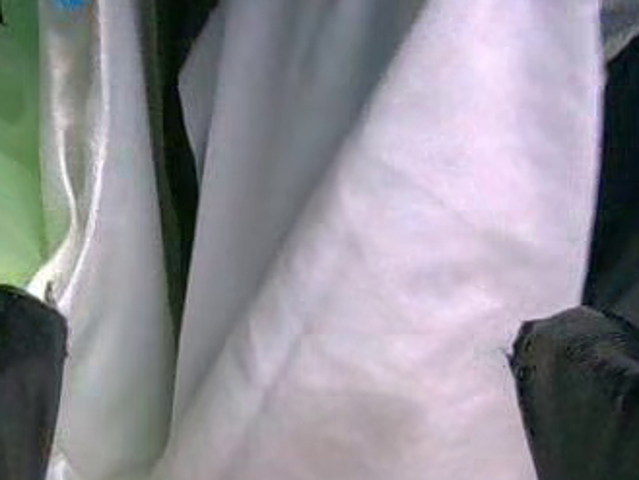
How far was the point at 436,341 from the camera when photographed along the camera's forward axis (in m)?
0.127

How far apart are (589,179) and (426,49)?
0.111 feet

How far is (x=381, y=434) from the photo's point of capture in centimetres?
13.2

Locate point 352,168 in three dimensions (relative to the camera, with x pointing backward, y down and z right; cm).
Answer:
(-12.3, -1.1, 0.5)

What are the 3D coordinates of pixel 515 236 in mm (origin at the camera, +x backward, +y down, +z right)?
(-124, 0, 29)

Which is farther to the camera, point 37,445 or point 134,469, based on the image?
point 134,469

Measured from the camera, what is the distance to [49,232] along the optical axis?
7.75 inches

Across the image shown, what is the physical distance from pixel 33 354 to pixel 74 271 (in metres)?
0.115

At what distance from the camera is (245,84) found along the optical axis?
17.6cm

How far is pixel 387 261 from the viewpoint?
0.122 metres

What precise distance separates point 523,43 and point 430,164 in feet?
0.066

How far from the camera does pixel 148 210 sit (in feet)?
0.679

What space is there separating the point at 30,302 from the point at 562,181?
7.9 cm

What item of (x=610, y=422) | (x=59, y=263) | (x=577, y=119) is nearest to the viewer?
(x=610, y=422)

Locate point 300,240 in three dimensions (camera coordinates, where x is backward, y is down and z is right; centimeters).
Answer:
(-13.0, 0.0, -0.3)

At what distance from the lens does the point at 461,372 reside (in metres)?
0.131

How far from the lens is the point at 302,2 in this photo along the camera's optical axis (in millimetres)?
157

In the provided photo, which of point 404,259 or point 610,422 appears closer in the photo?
point 610,422

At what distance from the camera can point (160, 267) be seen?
21.5cm

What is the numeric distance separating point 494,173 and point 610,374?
0.043 m

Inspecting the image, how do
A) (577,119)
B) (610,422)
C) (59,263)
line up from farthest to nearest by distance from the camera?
(59,263) → (577,119) → (610,422)

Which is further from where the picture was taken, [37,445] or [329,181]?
[329,181]
